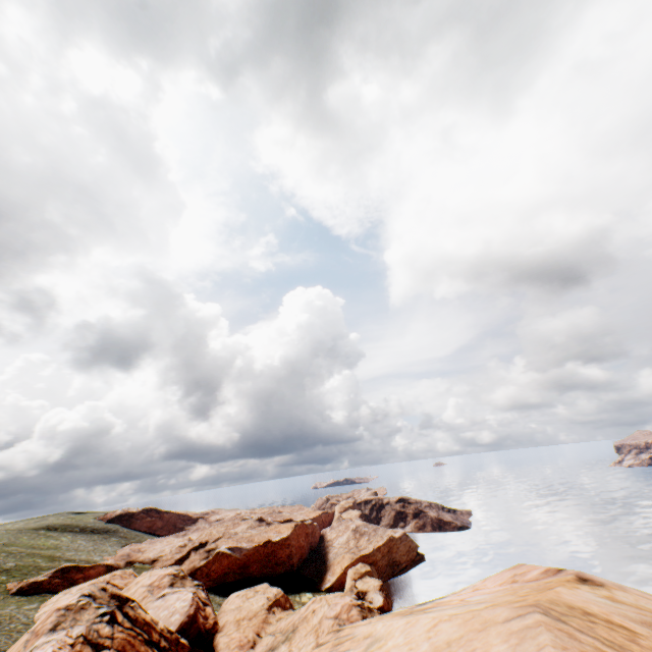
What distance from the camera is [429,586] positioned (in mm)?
62781

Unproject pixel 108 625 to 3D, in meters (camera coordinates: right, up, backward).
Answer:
(-19.21, -26.41, -28.80)

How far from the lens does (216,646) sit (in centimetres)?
3728

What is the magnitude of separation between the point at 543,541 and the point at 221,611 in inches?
3017

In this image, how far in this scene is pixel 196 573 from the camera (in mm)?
57625

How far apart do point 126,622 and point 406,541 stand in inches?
2308

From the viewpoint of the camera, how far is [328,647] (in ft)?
18.5

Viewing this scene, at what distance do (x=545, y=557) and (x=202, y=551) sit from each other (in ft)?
231

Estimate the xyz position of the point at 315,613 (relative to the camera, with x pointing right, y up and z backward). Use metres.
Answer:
(-1.28, -34.35, -38.91)

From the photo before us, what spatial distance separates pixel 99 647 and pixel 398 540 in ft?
197

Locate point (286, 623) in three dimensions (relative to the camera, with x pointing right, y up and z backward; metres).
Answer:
(-4.83, -36.68, -40.12)

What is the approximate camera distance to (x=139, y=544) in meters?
73.2

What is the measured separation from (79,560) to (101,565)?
1047 centimetres

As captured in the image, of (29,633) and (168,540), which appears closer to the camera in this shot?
(29,633)

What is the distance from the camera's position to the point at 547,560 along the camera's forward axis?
221ft

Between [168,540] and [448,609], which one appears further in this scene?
[168,540]

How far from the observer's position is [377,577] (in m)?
65.1

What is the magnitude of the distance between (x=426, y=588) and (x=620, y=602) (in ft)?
247

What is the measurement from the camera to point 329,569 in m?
67.7

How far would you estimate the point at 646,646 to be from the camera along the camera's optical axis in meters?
3.22

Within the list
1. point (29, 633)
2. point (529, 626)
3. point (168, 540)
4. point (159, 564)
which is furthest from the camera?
point (168, 540)

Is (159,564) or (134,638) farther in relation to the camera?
(159,564)

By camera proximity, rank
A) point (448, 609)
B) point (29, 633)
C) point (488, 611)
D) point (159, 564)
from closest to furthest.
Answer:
point (488, 611) → point (448, 609) → point (29, 633) → point (159, 564)
